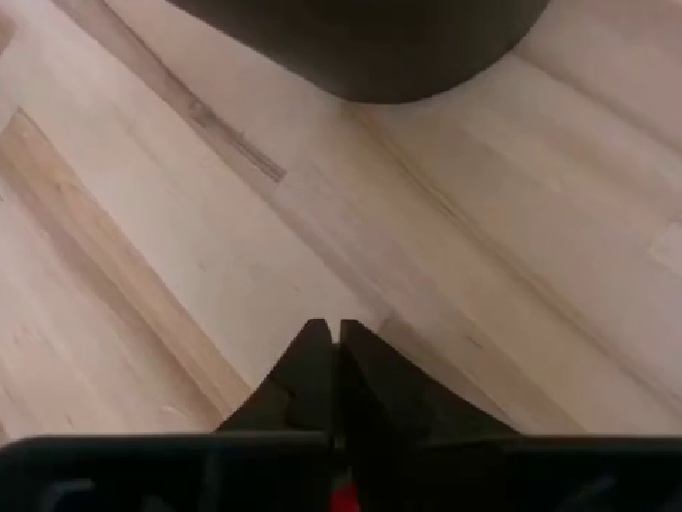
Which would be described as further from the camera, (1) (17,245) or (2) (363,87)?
(1) (17,245)

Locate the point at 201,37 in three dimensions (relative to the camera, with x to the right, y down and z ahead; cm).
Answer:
(-4.8, -7.5, 15.5)

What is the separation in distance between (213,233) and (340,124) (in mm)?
52

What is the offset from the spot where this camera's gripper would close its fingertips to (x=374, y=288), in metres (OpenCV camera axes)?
(0.008, -0.011, 0.015)

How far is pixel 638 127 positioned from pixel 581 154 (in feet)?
0.040

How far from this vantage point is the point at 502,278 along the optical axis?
11.4 centimetres

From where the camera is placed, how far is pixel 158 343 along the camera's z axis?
5.77 inches

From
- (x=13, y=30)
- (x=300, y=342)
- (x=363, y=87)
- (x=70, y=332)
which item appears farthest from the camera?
(x=13, y=30)

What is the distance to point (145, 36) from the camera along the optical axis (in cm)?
16.4

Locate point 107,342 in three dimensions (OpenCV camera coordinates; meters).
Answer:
(-0.082, 0.030, 0.154)

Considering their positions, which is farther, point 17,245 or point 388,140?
point 17,245

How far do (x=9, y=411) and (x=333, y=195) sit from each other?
153 mm

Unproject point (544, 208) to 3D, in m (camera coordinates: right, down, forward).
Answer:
(0.047, -0.011, 0.113)

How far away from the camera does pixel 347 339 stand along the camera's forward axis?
94mm

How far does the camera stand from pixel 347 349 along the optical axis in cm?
8.9

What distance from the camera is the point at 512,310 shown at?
112 mm

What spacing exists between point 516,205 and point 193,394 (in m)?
0.106

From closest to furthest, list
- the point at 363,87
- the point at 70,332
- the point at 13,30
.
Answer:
the point at 363,87 → the point at 70,332 → the point at 13,30

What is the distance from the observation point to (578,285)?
0.109 m

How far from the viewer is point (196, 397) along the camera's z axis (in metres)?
0.139

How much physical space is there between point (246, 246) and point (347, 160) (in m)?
0.040

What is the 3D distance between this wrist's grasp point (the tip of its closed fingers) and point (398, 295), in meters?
0.021

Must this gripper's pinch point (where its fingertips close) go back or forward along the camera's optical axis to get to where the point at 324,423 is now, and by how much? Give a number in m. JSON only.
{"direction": "back", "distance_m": 0.049}

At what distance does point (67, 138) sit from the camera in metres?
0.173

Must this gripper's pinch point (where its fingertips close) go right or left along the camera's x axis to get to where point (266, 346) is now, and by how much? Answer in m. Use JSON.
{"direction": "left", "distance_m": 0.022}

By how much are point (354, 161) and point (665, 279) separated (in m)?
0.077
